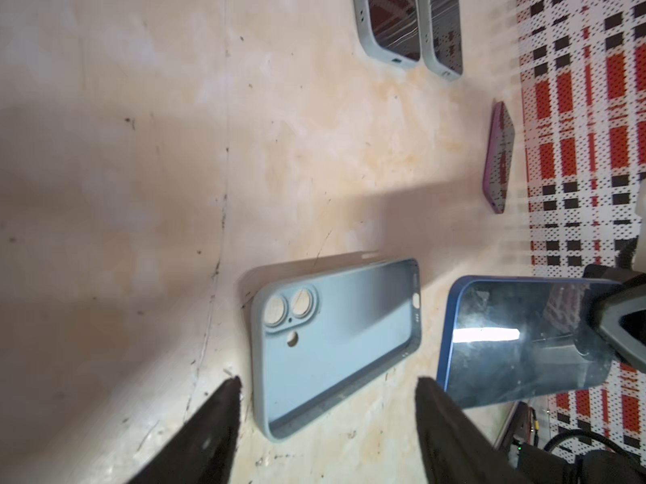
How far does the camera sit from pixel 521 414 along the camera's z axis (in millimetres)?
428

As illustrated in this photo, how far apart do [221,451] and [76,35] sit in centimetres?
13.6

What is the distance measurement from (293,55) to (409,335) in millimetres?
210

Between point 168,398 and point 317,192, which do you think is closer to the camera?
point 168,398

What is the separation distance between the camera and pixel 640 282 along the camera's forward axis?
187 millimetres

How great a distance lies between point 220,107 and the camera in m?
0.126

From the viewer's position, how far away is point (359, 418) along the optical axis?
188 mm

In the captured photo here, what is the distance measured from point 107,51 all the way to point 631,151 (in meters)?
0.721

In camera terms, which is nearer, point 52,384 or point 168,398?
point 52,384

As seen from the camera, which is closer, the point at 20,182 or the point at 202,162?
the point at 20,182

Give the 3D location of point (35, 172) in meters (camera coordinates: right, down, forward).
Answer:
(-0.090, -0.021, 0.088)

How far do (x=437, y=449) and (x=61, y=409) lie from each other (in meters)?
0.119

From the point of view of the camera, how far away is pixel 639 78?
442mm

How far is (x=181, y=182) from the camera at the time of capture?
0.115 m

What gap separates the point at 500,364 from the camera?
0.161m

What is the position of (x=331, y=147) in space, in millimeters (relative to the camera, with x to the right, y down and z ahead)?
(6, -56, 173)

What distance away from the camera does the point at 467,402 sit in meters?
0.159
